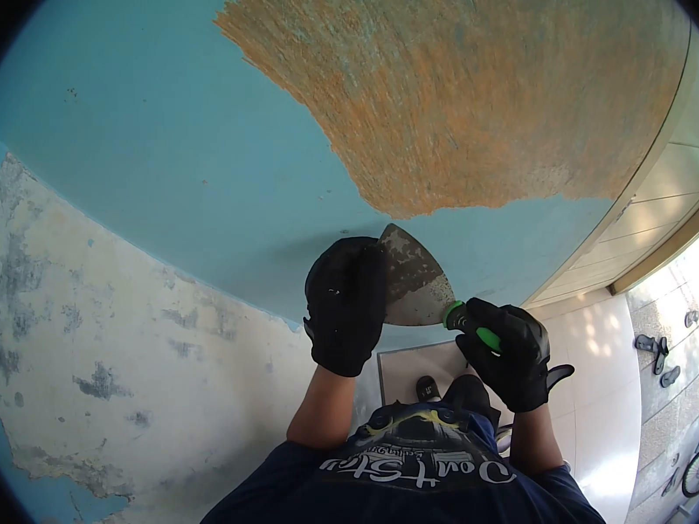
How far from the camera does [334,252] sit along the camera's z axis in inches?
10.14

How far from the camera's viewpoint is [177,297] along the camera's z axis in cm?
30.2

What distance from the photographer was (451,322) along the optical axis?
0.260m

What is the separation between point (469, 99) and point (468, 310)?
200 mm

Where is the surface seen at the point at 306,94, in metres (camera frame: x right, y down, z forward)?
(-0.026, -0.099, 0.135)

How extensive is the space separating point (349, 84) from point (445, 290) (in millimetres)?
209

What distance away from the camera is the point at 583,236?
0.317 m

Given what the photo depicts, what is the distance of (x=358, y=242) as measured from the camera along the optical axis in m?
0.259

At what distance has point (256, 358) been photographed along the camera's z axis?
0.438m

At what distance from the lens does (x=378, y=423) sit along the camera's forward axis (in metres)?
0.436

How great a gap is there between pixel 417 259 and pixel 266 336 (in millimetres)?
354

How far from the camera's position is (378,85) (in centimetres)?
13.3

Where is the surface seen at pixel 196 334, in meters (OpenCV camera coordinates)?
(-0.214, 0.100, 0.322)

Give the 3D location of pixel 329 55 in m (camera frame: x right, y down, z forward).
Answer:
(-0.012, -0.111, 0.113)

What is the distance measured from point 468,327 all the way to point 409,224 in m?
0.134

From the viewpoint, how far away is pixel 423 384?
1261 millimetres

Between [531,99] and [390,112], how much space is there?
10.3cm
